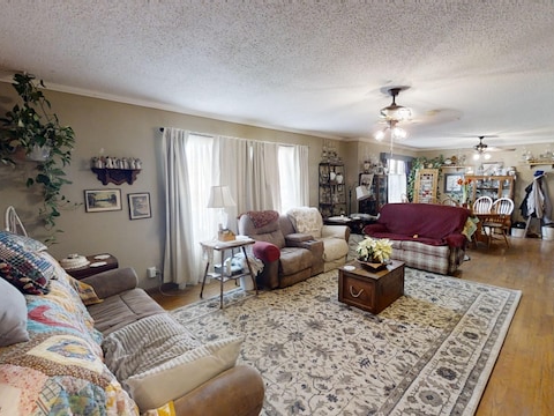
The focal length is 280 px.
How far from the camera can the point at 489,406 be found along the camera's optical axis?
1.63m

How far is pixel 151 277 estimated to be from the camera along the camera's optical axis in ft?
11.6

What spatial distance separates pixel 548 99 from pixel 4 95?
555 centimetres

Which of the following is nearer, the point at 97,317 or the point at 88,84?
the point at 97,317

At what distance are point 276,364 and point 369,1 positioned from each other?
2414 millimetres

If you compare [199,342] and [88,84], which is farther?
[88,84]

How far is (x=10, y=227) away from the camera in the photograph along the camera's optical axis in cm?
250

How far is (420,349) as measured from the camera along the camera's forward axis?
85.6 inches

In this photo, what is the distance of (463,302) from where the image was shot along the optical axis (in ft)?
9.67

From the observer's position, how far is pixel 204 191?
154 inches

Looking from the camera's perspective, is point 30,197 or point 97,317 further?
point 30,197

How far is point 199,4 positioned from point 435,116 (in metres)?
3.58

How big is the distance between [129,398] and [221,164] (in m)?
3.29

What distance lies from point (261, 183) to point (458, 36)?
3198mm

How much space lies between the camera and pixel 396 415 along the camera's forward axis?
1596mm

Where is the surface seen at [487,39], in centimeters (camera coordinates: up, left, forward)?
(109, -138, 170)

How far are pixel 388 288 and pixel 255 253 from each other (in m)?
1.59

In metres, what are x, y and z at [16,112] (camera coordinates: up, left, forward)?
(0.79, 2.14, 2.41)

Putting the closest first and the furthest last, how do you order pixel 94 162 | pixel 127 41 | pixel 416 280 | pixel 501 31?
1. pixel 501 31
2. pixel 127 41
3. pixel 94 162
4. pixel 416 280

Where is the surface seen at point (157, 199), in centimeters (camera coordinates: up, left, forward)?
(11, 148, 355)

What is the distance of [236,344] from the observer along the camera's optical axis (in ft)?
4.03

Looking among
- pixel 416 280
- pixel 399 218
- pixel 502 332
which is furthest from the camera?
pixel 399 218

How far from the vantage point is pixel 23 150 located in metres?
2.66
